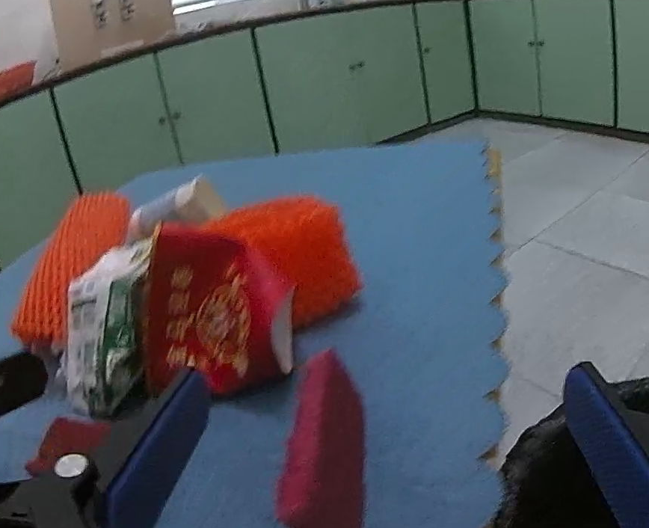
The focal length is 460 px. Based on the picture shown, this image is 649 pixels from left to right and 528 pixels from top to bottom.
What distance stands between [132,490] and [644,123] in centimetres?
239.8

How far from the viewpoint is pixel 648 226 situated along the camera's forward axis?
118.0 cm

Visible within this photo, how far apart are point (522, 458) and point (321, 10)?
2.04m

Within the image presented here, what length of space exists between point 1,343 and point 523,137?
235.3 cm

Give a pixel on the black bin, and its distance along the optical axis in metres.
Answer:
(563, 504), 0.415 metres

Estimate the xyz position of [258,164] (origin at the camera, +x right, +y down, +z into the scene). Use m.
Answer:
(-0.091, -0.132, 0.610)

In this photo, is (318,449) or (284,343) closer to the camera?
(318,449)

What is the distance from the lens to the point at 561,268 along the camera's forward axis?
3.668ft

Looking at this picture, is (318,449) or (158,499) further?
(318,449)

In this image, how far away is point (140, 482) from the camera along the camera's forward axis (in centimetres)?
7.6

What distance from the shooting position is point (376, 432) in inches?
7.66

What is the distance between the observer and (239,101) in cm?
184.7

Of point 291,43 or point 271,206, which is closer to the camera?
point 271,206

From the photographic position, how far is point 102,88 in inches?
59.91

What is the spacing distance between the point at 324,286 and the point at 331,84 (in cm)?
197.1

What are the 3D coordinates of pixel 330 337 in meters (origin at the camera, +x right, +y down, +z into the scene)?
(0.003, 0.042, 0.263)

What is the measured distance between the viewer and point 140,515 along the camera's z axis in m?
0.07

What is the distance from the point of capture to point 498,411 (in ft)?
0.60
